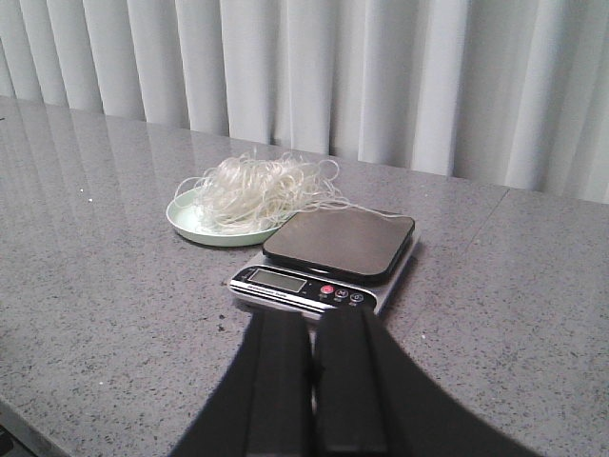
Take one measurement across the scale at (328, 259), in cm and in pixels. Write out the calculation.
True size ≈ 17.4 cm
Opposite edges: (240, 269), (408, 259)
Size in the image = sqrt((408 - 240)^2 + (269 - 259)^2) = 168 px
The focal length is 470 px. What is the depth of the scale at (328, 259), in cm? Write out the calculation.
Distance = focal length * true size / size in the image = 470 * 17.4 / 168 = 48.7 cm
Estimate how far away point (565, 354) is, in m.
0.393
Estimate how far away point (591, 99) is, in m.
0.643
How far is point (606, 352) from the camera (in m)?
0.394
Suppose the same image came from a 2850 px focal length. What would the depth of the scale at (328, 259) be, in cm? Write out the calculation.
Distance = focal length * true size / size in the image = 2850 * 17.4 / 168 = 295.2 cm
